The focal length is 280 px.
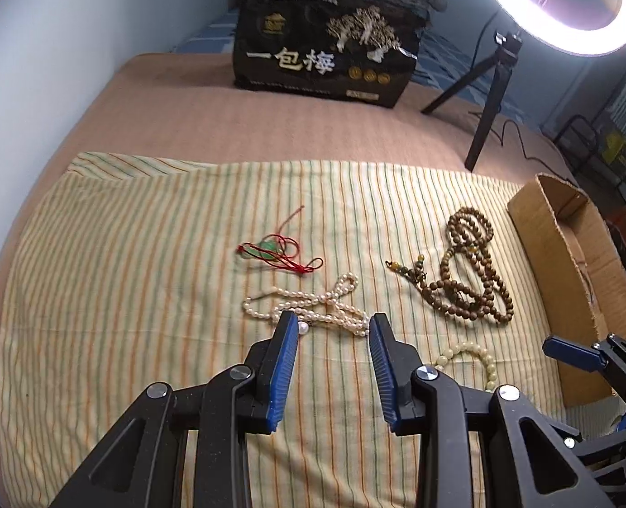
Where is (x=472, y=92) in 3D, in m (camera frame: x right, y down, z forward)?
(0.399, -0.414, 0.536)

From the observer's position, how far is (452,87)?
31.4cm

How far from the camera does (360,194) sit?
24.2 centimetres

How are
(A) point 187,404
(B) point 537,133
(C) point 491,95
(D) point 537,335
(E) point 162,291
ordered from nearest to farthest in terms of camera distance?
(A) point 187,404 → (E) point 162,291 → (D) point 537,335 → (C) point 491,95 → (B) point 537,133

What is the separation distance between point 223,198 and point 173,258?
0.065 m

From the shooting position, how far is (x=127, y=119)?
0.252 m

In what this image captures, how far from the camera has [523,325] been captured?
0.198 meters

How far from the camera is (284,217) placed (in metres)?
0.216

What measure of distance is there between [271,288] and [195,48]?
56.7 cm

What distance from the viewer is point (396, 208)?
9.50 inches

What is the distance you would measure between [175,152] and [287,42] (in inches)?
7.46

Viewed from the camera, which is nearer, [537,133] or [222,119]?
[222,119]

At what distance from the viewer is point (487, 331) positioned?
0.626 feet

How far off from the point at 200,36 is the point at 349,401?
2.476ft

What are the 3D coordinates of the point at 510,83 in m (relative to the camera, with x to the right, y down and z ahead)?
(1.283, -1.130, 1.231)

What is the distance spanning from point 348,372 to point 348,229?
11.0cm

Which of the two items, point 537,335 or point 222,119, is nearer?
point 537,335

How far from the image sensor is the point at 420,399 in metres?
0.069

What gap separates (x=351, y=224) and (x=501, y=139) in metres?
0.393

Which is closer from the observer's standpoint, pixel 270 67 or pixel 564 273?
pixel 564 273

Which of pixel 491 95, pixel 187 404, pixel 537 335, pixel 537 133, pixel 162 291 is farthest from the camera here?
pixel 537 133

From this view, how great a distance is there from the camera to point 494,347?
0.603 ft

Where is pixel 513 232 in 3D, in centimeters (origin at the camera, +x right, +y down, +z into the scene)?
(22.8, -2.3, 25.9)
